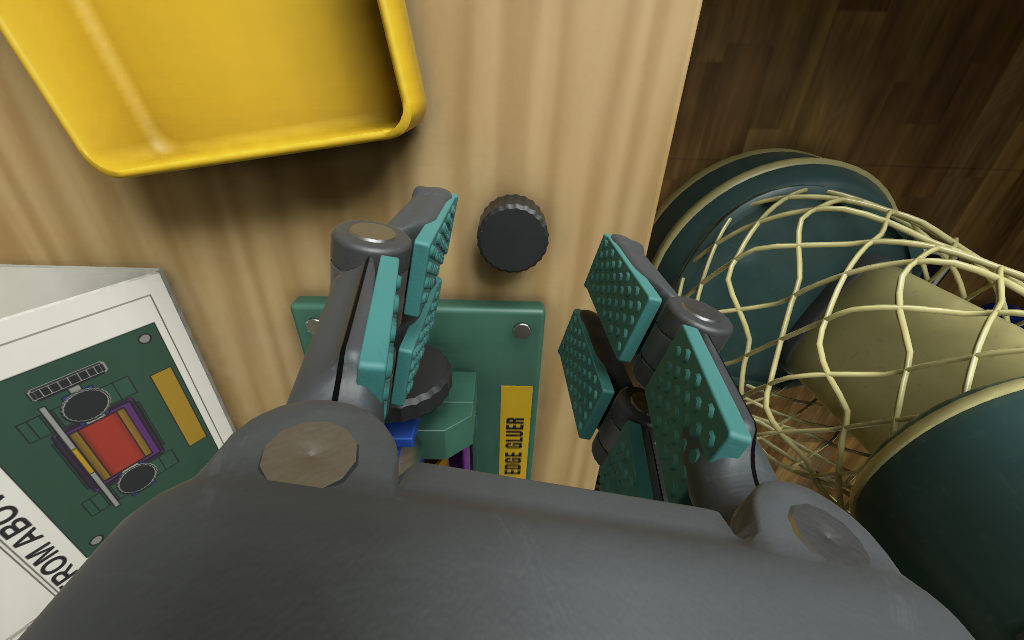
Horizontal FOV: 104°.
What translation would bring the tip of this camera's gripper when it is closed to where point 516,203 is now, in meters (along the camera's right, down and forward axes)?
(0.001, -0.045, 0.043)

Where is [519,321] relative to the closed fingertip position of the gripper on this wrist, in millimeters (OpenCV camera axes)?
(3, 6, 78)

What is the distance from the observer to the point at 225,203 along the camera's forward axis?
0.610ft

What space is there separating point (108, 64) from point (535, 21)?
6.40 inches

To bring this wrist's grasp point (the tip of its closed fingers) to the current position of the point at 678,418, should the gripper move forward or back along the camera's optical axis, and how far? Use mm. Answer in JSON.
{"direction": "back", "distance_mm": 53}

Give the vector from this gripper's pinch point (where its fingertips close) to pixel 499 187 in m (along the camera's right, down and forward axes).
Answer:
(-0.006, -0.055, 0.054)

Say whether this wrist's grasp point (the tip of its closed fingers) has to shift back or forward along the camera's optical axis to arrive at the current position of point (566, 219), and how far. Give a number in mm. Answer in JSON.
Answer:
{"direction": "forward", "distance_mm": 63}

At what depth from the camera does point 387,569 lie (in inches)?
1.15

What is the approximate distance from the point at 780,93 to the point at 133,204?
1.105m

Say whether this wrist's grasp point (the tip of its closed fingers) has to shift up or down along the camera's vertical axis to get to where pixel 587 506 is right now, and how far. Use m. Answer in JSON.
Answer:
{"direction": "down", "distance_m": 0.026}

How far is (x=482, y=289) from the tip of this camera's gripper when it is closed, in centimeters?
8.4

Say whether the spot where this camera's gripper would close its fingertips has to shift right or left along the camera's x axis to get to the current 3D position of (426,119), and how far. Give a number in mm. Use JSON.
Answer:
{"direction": "left", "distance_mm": 37}

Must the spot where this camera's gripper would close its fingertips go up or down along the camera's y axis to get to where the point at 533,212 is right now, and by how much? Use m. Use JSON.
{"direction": "up", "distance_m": 0.041}

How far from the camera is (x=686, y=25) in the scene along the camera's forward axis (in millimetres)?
153

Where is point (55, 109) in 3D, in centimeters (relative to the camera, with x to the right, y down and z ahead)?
(-15.3, -7.0, 13.4)

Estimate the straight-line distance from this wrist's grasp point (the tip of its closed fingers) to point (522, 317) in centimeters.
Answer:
7.7

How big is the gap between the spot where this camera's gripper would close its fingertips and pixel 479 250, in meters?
0.078

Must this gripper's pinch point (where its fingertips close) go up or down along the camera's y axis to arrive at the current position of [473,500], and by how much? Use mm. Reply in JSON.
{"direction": "down", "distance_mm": 23}

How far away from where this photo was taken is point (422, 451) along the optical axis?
0.193 metres

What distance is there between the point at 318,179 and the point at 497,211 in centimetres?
8.3
